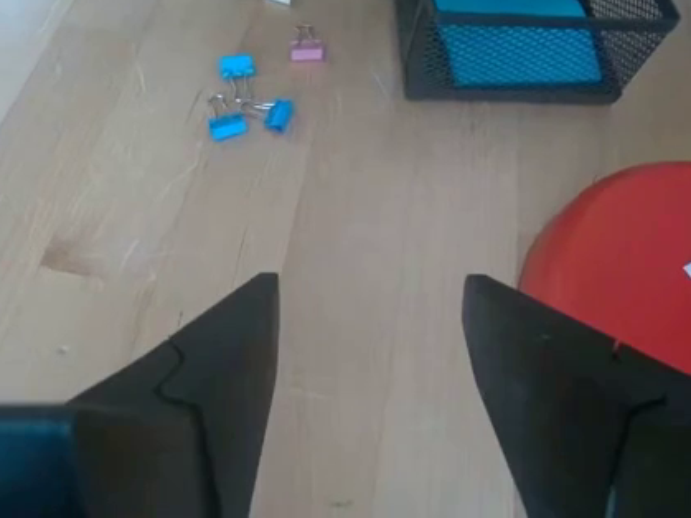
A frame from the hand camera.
Lining my fingers up with the red lamp seen at (678, 287) takes a sideways move of 4.7 in right.
The approach depth from the fingertips to the red lamp seen at (678, 287) is about 2.9 in.
